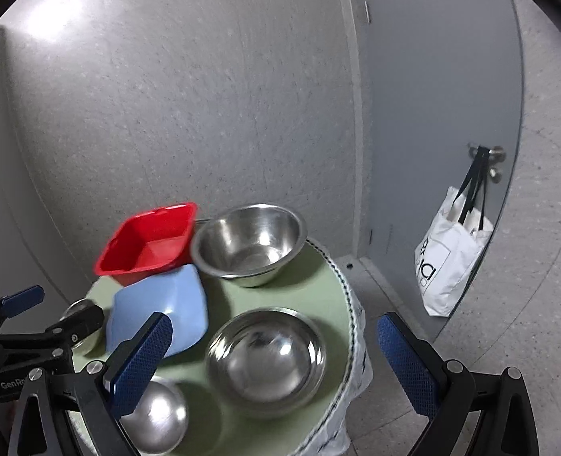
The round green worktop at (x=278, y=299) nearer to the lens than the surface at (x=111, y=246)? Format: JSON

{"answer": true}

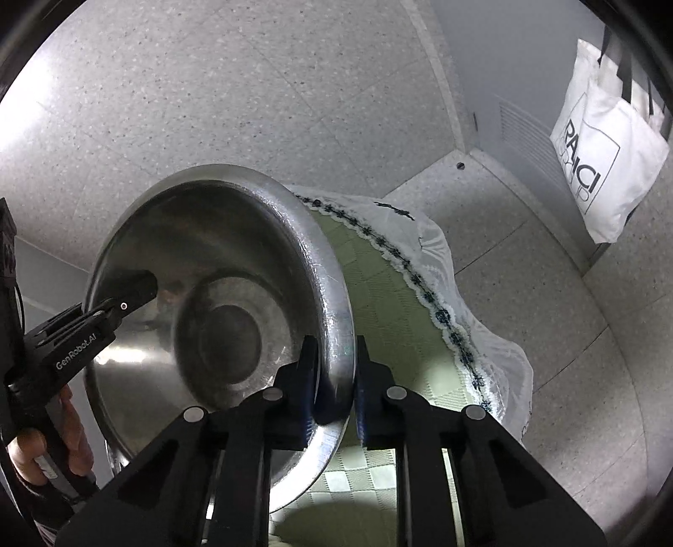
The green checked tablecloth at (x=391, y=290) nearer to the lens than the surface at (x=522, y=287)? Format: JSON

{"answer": true}

